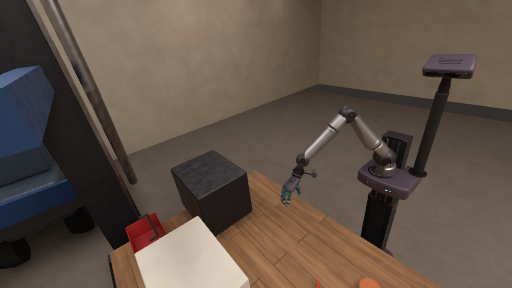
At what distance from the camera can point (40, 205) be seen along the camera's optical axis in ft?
6.88

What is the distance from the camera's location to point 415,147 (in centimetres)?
362.7

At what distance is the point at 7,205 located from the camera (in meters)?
1.95

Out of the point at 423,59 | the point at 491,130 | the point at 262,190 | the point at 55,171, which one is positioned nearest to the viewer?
the point at 262,190

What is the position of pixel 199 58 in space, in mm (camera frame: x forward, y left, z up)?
(4819, 1271, 1924)

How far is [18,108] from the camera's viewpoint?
52.4 cm

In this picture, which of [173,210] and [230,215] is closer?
[230,215]

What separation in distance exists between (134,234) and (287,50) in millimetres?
6245

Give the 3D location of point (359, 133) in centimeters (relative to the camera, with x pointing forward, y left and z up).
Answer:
(118.4, -57.2, 5.8)

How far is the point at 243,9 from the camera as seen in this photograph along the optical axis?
5118 millimetres

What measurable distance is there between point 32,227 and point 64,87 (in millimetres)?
1771

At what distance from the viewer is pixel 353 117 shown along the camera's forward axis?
1134 mm

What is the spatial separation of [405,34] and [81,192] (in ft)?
23.00

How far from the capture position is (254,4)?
5258 millimetres

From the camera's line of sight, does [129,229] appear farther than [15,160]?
No

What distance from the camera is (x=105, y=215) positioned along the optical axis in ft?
5.51

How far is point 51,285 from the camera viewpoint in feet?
7.09

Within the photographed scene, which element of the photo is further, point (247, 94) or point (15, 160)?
point (247, 94)

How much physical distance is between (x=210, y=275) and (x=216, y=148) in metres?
3.47

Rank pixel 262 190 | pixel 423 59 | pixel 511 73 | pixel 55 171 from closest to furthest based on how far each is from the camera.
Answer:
pixel 262 190
pixel 55 171
pixel 511 73
pixel 423 59

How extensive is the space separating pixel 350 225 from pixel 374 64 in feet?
17.97

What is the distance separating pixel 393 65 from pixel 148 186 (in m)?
6.59

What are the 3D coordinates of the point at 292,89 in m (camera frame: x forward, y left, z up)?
(7.079, -1.207, 1.802)
